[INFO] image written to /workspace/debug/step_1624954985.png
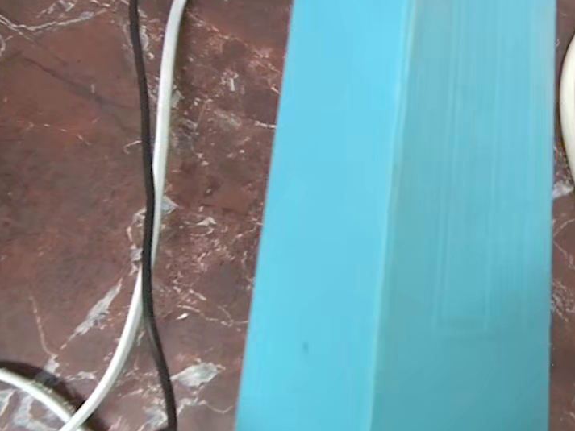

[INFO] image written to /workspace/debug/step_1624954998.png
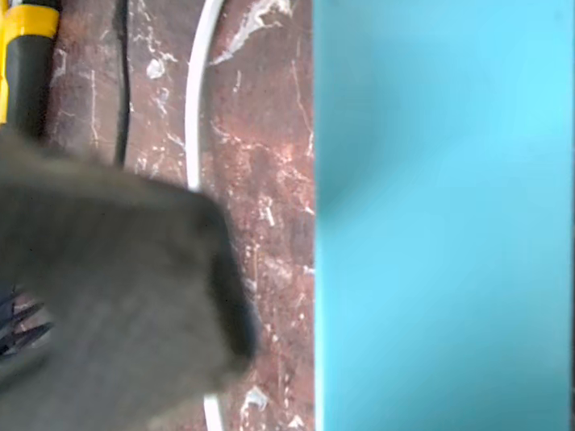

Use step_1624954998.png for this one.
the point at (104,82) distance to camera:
10 in
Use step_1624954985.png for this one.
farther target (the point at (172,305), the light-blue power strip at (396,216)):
the point at (172,305)
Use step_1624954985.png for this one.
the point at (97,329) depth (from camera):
9 in
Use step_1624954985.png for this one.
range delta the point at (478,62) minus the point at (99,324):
-6 in
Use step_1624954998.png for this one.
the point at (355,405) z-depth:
3 in
